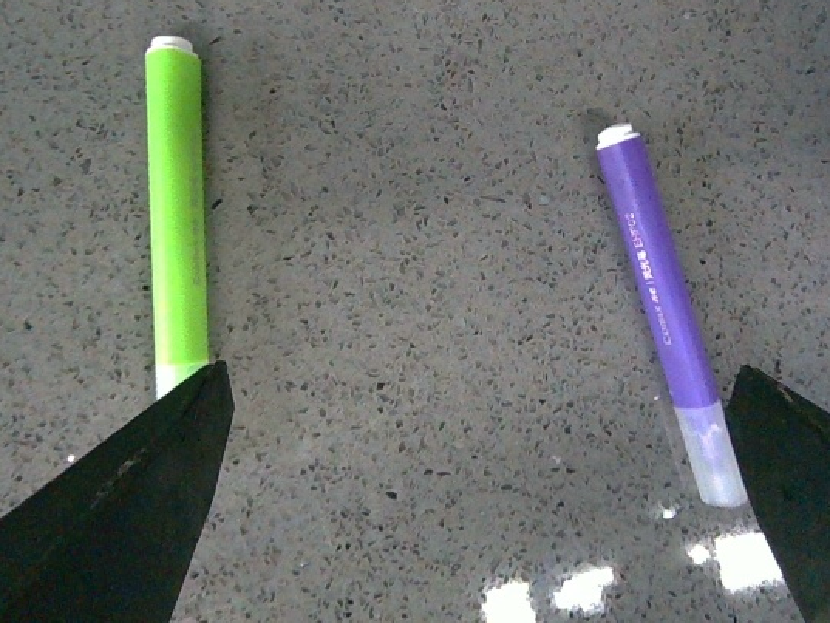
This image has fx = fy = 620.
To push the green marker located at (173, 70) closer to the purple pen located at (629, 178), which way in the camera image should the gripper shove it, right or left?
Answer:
right
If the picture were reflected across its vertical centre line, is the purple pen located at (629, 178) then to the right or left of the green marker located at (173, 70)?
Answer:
left
